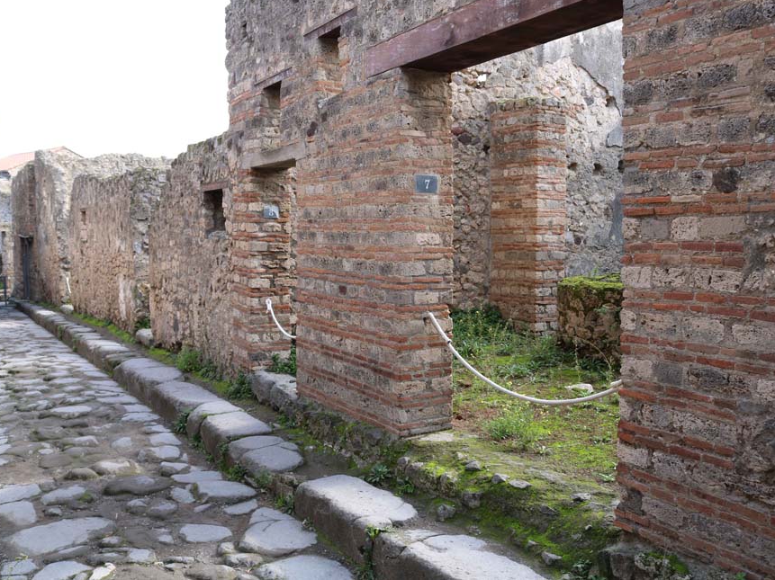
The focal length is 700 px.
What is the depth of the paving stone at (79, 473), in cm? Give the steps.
Edges: (64, 475), (98, 475)
Actual size ≈ 25.6 cm
Size in the image = 98 − 64 = 34 px
Depth = focal length × actual size ÷ size in the image = 700 × 25.6 ÷ 34 = 527.1 cm
